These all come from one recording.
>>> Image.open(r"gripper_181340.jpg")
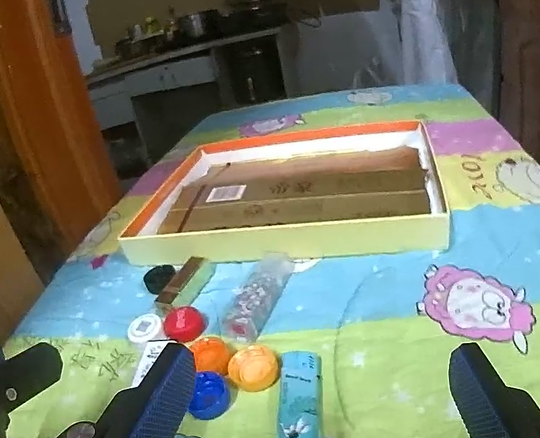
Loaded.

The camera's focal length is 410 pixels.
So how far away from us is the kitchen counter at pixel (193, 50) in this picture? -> I'd estimate 184.2cm.
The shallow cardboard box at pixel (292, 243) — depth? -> Looks like 33.4cm.
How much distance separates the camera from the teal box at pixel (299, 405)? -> That's 20.7cm.
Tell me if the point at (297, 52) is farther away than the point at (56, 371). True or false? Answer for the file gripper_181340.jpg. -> true
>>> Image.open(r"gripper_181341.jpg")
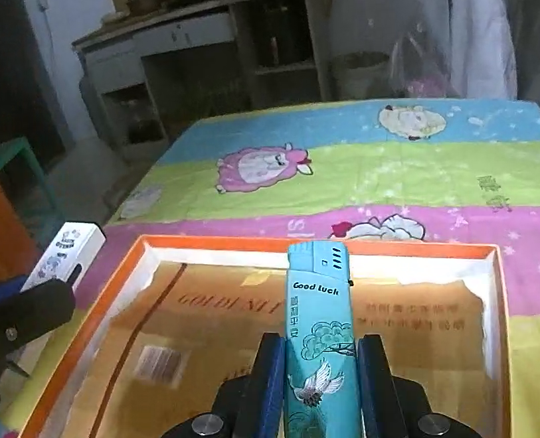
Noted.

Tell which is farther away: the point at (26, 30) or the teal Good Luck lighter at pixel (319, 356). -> Farther: the point at (26, 30)
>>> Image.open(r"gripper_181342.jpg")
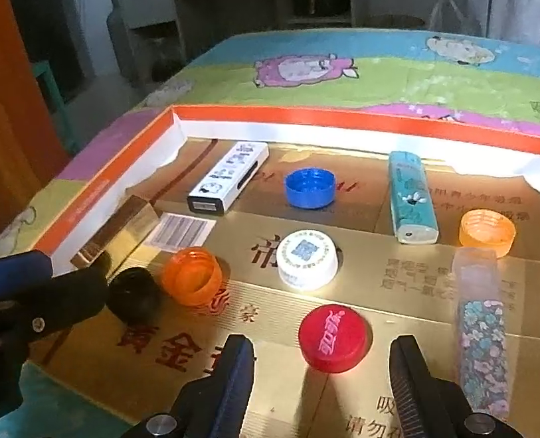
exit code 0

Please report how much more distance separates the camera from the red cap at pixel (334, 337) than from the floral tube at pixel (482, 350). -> 2.7cm, approximately.
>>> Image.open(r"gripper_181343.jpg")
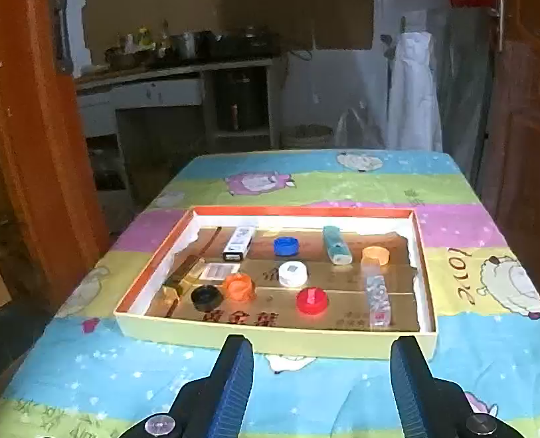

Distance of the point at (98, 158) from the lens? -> Its depth is about 222.1cm.
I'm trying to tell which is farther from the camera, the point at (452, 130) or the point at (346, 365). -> The point at (452, 130), it's more distant.
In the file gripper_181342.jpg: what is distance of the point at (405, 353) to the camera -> 10.3cm.
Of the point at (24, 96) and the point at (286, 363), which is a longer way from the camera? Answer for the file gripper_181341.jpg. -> The point at (24, 96) lies farther out.
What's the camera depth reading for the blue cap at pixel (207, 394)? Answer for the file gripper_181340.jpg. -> Looks like 22.8cm.
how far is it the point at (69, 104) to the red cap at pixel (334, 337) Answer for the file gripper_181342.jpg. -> About 275.9cm apart.
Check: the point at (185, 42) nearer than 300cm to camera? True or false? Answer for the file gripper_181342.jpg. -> true
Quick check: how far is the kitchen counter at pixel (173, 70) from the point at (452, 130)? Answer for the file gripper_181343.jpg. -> Best guess: 133.9cm.
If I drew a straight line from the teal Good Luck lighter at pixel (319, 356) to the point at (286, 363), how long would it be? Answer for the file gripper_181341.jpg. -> Approximately 1.0cm.
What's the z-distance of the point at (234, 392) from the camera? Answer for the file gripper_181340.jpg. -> I'd say 23.7cm.
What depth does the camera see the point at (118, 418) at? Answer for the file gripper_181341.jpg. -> Maybe 25.1cm.
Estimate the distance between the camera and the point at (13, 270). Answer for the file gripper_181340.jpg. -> I'd say 37.6cm.
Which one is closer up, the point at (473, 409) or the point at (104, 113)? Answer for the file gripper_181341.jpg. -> The point at (473, 409), it seems.
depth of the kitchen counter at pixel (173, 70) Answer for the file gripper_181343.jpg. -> Approximately 184.8cm.
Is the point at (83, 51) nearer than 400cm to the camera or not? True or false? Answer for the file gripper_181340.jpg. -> true
